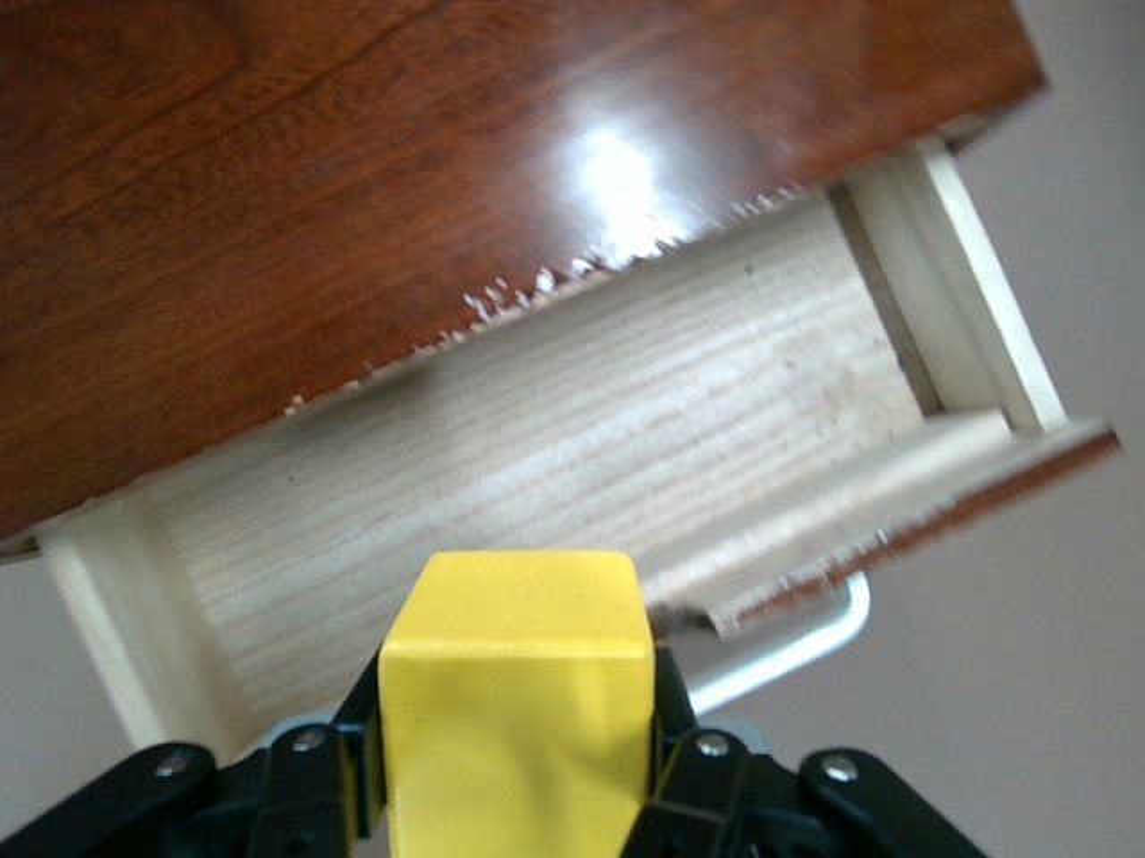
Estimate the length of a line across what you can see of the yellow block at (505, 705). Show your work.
Real span ~ 5.0 cm
Opposite edges: (381, 705), (652, 705)
Span in the image = 652 - 381 = 271 px
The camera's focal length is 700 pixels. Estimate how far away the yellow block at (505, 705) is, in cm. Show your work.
Distance = focal length * real span / span in the image = 700 * 5.0 / 271 = 12.9 cm
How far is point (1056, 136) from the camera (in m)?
0.41
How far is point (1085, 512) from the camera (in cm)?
40.8
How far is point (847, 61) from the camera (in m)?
0.19
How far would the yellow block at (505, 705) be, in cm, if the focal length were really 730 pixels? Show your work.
Distance = focal length * real span / span in the image = 730 * 5.0 / 271 = 13.5 cm
